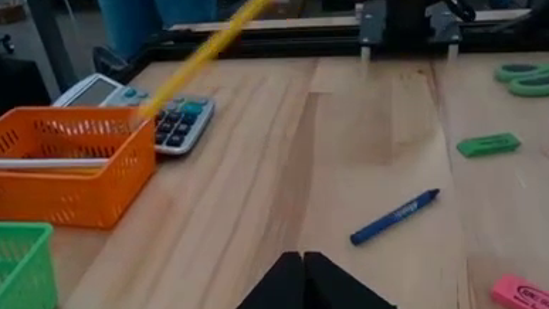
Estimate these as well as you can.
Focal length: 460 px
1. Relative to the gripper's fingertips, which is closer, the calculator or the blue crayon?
the blue crayon
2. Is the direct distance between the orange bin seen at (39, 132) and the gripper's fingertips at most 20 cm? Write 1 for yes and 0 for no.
0
